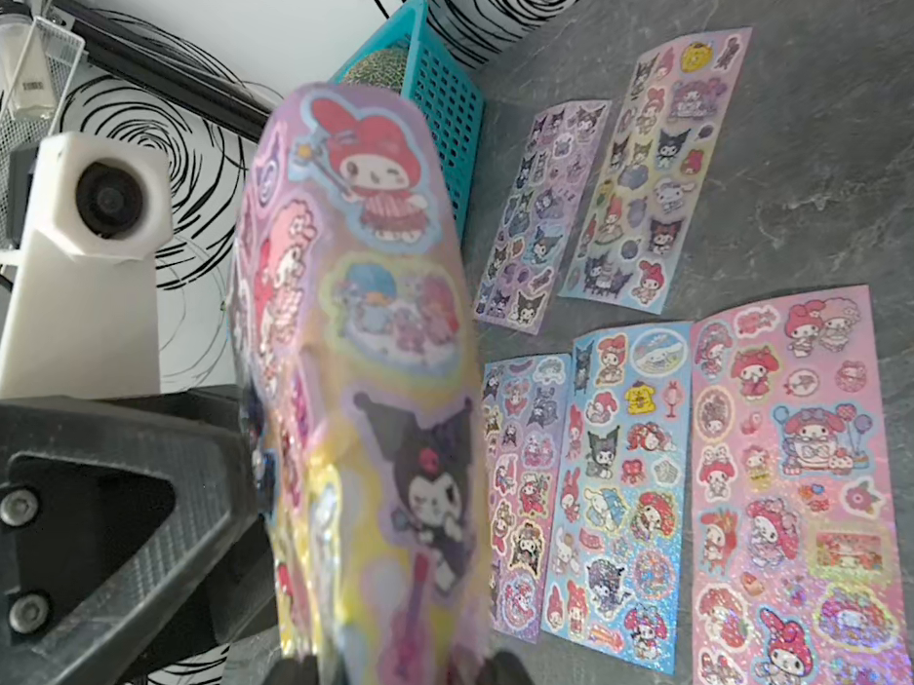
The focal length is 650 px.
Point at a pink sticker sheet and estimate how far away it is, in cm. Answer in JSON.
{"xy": [566, 131], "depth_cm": 51.2}
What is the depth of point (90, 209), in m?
0.18
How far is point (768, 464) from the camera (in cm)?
30.3
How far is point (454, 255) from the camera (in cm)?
10.4
